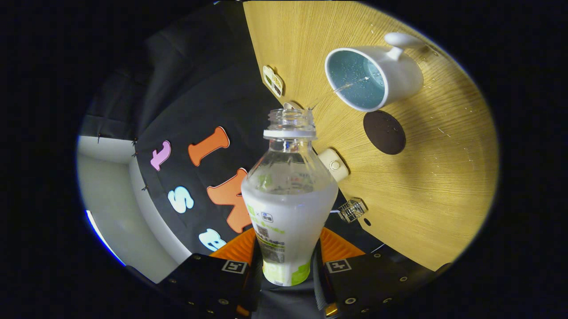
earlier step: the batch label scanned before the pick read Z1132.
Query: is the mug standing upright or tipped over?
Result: tipped on its side
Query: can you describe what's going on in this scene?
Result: a gripper with orange ridged fingers is holding a clear plastic bottle with a white and green lower part. behind it is a wood-grain surface with a white mug, blue-green on the inside, and a dark round spot. on the left, colorful letter shapes lie on a black surface.
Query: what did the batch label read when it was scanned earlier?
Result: it read Z1132
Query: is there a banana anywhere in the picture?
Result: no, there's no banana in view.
Query: Which of the dark round coaster at x=384, y=132 and the white cup at x=372, y=75 is the camera farther from? Return JSON.
Result: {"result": "dark round coaster"}
